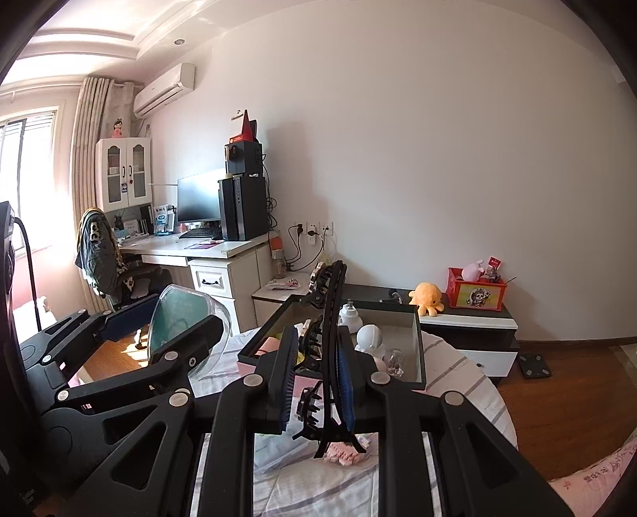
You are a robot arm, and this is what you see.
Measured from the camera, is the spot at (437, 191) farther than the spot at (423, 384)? yes
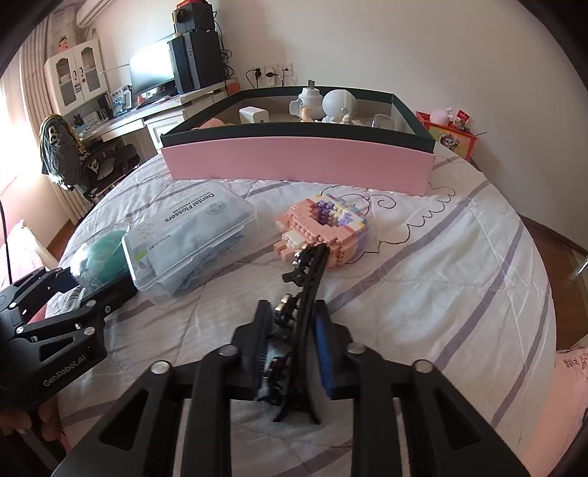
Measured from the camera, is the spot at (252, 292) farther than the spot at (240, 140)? no
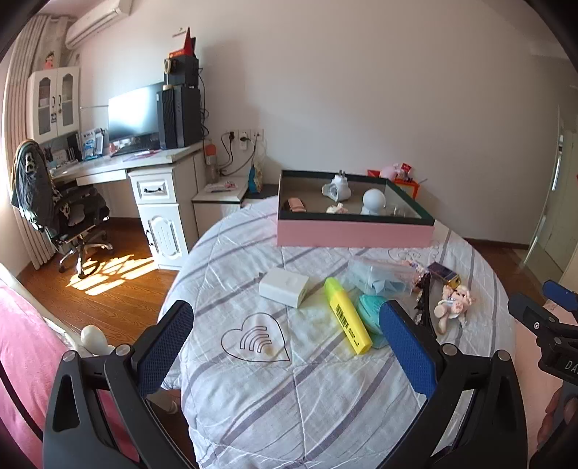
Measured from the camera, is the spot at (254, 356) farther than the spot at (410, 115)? no
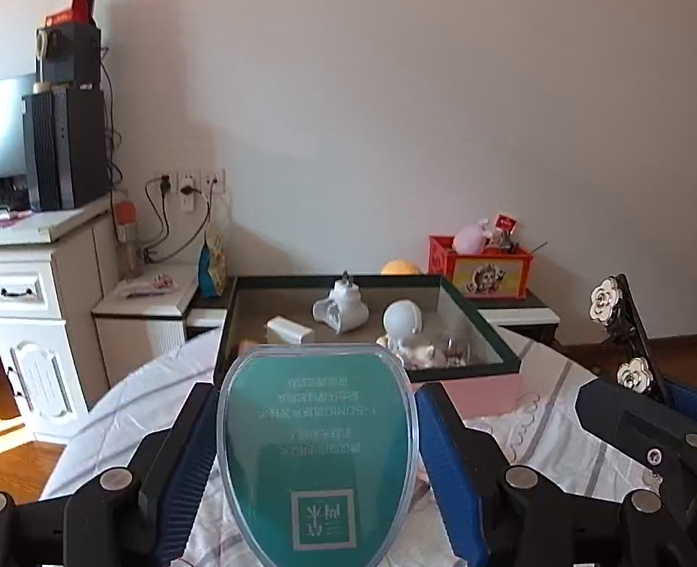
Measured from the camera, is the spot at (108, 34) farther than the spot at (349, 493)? yes
